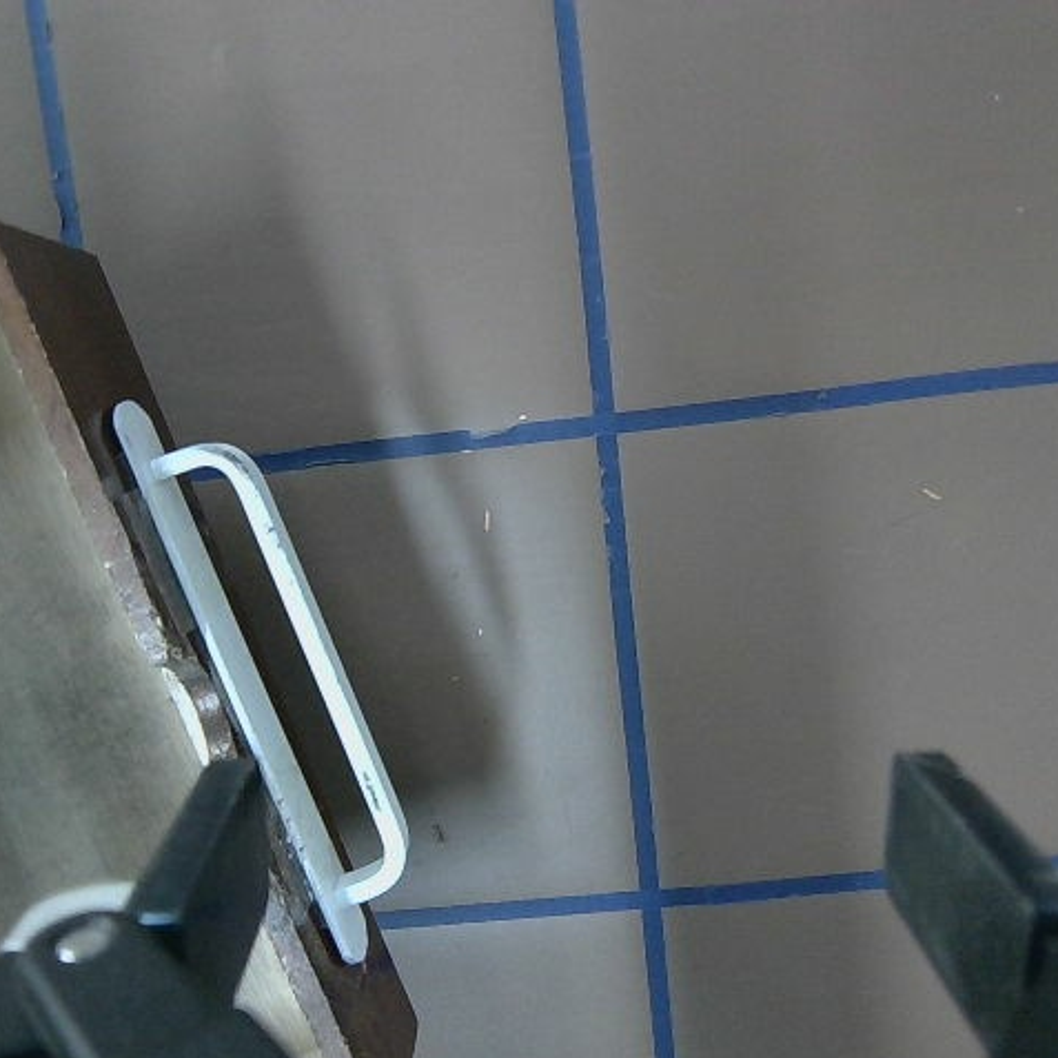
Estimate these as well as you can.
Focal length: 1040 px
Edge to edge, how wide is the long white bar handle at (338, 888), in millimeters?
Approx. 37 millimeters.
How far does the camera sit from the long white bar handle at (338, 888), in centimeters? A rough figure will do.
Approx. 36 centimeters.
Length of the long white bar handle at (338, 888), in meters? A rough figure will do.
Approx. 0.17 meters.
